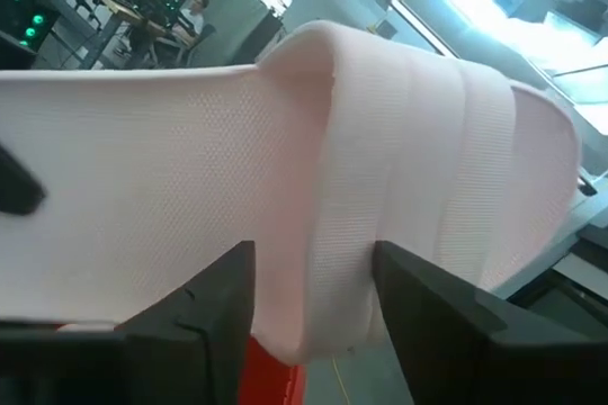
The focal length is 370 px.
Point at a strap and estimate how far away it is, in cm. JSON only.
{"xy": [456, 146], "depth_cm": 11.2}
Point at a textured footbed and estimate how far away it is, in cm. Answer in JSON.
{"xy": [108, 169], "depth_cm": 11.8}
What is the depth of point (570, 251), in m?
4.627
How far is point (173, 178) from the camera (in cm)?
11.8
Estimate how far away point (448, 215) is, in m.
0.117
